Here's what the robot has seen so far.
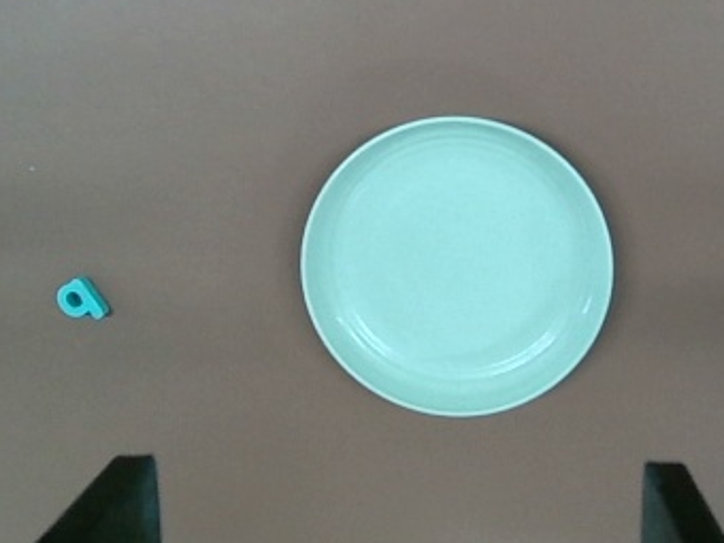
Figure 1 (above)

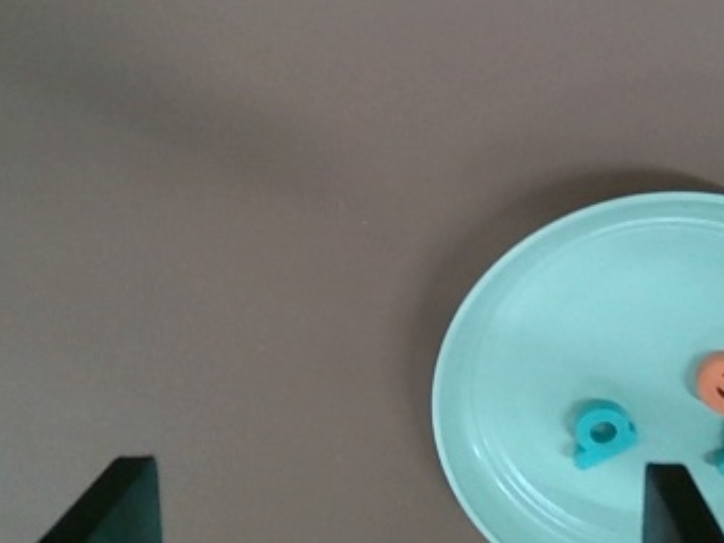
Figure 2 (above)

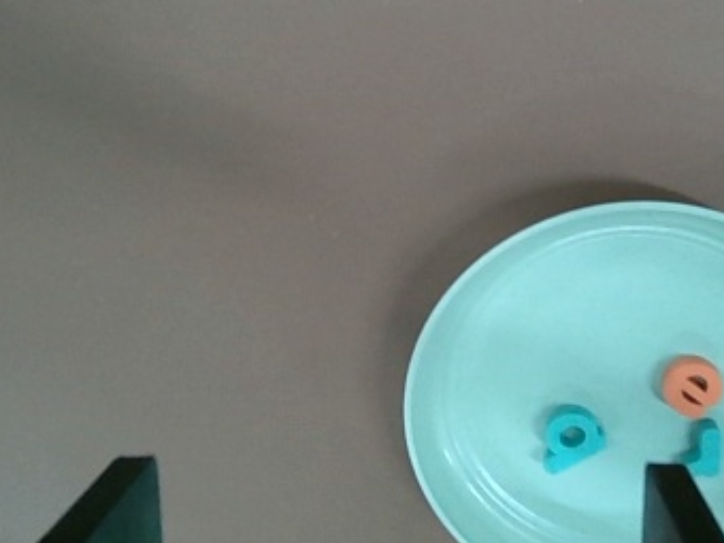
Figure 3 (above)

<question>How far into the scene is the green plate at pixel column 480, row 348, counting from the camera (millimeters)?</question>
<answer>366 mm</answer>
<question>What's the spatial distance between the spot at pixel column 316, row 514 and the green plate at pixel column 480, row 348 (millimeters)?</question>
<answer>129 mm</answer>
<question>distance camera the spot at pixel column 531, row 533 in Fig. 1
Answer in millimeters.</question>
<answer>597 mm</answer>
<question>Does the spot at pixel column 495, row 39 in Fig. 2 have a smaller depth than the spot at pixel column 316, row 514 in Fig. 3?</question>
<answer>yes</answer>
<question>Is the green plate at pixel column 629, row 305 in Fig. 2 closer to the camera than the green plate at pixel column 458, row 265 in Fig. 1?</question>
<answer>yes</answer>
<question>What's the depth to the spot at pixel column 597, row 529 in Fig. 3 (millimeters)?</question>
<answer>390 mm</answer>
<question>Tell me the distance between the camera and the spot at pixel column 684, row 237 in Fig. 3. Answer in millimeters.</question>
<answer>327 mm</answer>
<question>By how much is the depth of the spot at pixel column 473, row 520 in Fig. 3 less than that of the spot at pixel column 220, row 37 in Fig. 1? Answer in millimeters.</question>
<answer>141 mm</answer>
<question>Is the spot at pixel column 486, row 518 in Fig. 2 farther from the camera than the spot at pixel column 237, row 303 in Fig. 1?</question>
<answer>no</answer>
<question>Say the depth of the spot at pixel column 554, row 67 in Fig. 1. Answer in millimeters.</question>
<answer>495 mm</answer>
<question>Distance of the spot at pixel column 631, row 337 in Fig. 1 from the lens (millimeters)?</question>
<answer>540 mm</answer>
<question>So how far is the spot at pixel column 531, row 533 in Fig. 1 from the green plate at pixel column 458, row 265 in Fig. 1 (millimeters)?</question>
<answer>206 mm</answer>
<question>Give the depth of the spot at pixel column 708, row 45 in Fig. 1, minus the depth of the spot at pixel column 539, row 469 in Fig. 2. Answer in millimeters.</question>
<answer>95 mm</answer>
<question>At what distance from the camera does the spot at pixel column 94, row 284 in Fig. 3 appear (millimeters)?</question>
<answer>408 mm</answer>
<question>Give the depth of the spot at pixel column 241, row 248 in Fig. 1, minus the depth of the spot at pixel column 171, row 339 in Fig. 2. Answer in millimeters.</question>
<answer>161 mm</answer>
